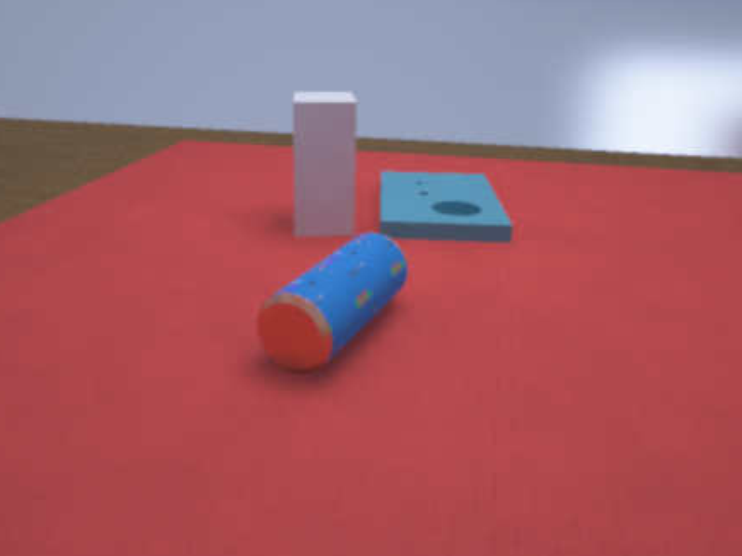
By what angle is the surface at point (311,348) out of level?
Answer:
90°
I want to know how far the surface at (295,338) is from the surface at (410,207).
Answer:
0.316 m
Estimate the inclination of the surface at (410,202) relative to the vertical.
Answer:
90°
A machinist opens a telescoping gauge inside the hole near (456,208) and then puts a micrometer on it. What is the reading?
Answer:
0.051 m
